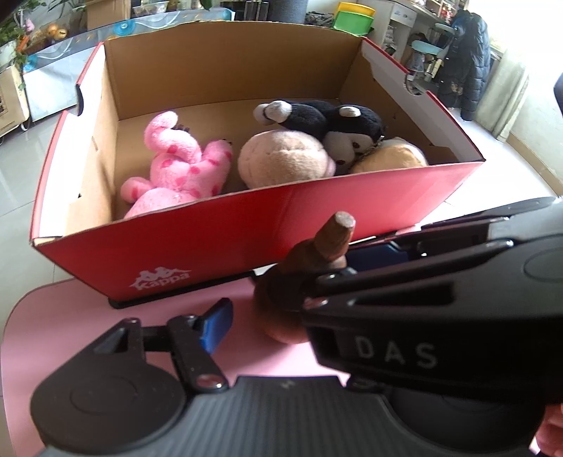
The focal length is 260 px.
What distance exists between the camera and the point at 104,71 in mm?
171

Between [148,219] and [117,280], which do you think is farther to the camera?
[117,280]

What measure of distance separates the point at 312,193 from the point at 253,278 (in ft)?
0.335

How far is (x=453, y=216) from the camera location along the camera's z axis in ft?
0.987

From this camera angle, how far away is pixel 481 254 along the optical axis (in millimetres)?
55

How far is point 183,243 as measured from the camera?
0.416ft

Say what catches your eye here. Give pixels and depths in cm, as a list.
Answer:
- beige plush [285, 158]: 17.7 cm
- red cardboard box [246, 203]: 11.5 cm
- pink table [70, 333]: 14.7 cm
- pink plush [183, 165]: 19.2 cm
- black-and-white plush [327, 123]: 20.6 cm
- tan plush [390, 154]: 19.4 cm

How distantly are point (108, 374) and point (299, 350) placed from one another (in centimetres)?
14.3

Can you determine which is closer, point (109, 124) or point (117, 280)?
point (117, 280)

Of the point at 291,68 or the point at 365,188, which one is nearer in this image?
the point at 365,188

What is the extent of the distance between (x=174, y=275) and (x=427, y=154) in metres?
0.262

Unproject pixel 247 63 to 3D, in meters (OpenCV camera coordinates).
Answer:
(-0.046, -0.211, 0.254)

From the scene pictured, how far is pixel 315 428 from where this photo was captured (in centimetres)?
4.4

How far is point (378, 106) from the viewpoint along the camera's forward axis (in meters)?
0.280

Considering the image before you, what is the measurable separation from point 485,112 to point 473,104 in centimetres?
68.6

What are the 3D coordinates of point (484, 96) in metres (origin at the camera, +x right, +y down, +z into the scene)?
(1.714, -1.272, 1.528)

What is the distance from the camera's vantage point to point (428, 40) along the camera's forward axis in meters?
1.628

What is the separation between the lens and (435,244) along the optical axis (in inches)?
4.57
